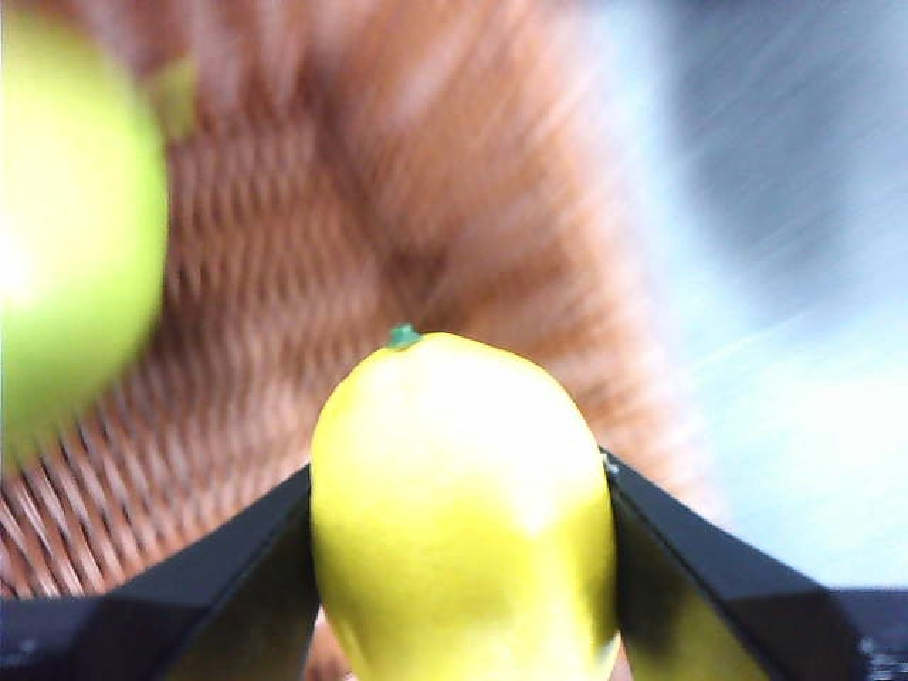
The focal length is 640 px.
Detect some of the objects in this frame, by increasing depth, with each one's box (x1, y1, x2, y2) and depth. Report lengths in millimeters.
1. green apple: [0, 6, 167, 471], 124 mm
2. brown wicker basket: [0, 0, 698, 597], 198 mm

